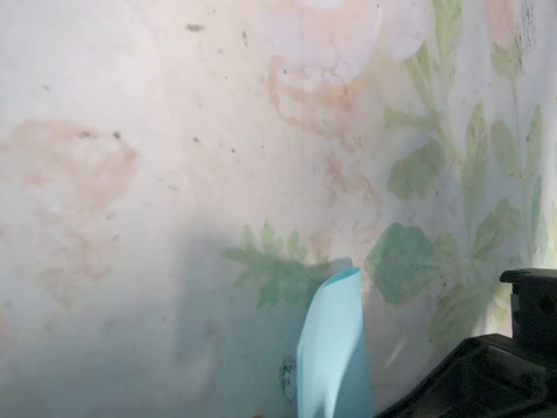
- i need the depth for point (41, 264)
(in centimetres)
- 6.3 cm
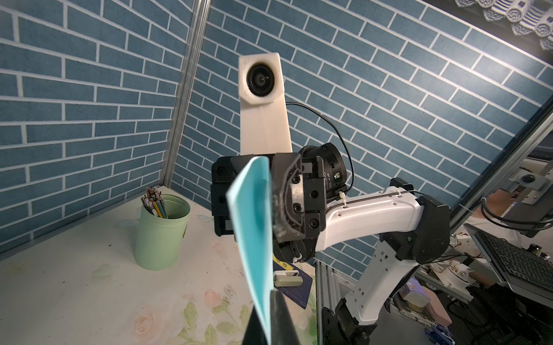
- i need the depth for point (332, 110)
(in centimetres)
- 62.4 cm
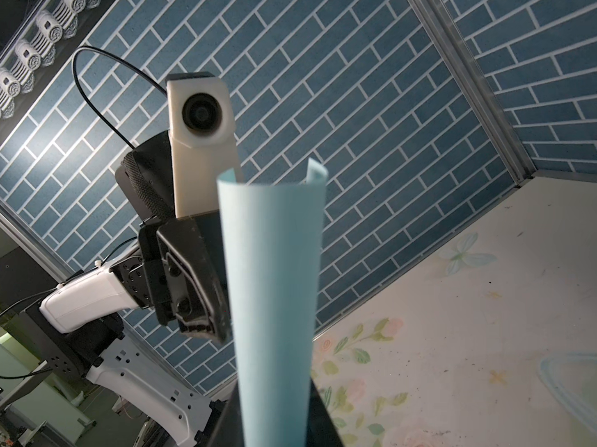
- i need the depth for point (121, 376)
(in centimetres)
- 37.5 cm
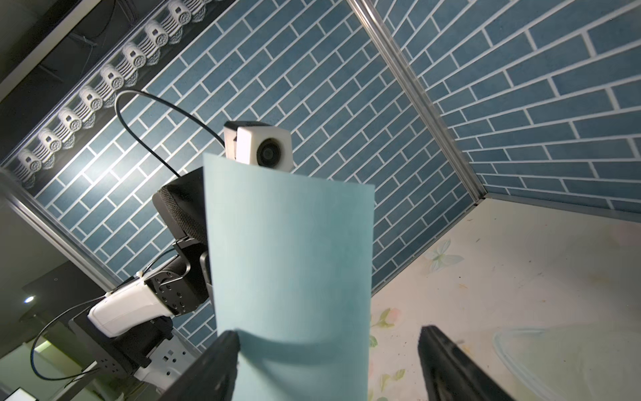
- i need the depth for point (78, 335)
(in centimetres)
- 32.2 cm
